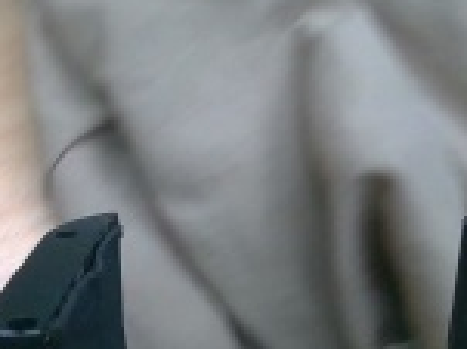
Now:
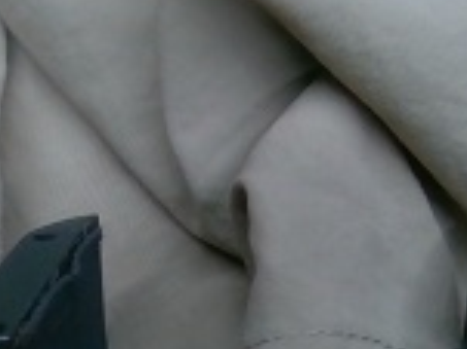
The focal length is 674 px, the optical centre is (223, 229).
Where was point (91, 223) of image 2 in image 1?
on the gripper
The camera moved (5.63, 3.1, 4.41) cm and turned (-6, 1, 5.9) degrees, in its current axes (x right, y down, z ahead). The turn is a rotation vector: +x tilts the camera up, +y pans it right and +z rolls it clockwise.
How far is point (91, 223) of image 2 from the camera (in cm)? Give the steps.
Match in image 1: it moves with the camera, so can't triangulate
Estimated depth ≈ 8.8 cm
